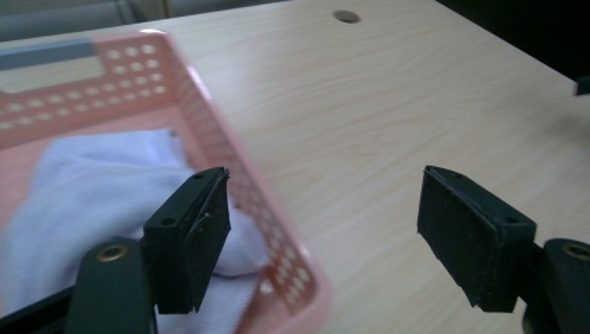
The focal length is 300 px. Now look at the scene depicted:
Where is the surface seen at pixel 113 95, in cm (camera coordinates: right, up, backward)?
(-18.5, 7.3, -30.6)

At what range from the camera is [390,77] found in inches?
17.43

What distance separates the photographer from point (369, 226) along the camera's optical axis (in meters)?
0.284

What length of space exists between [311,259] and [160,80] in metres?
0.258

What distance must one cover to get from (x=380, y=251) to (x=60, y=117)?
33.0 centimetres

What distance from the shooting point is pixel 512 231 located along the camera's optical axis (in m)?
0.065

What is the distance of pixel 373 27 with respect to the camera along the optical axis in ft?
1.754

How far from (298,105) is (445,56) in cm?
29.9

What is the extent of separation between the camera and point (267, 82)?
39.7 cm

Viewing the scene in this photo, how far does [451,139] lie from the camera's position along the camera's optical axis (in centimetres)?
37.5

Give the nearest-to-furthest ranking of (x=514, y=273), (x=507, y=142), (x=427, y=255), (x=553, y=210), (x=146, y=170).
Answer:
(x=514, y=273)
(x=146, y=170)
(x=427, y=255)
(x=553, y=210)
(x=507, y=142)

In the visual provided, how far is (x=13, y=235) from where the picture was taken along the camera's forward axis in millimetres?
206

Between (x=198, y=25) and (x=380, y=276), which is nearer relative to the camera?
(x=380, y=276)

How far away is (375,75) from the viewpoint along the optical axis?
439 mm

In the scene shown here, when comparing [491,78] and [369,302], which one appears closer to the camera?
[369,302]

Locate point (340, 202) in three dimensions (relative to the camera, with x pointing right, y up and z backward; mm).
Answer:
(44, -34, -296)

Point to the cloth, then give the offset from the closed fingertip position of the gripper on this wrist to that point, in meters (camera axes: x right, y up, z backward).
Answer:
[89, 181], offset (-0.162, -0.003, -0.109)

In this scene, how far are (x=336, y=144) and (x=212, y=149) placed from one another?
0.141m
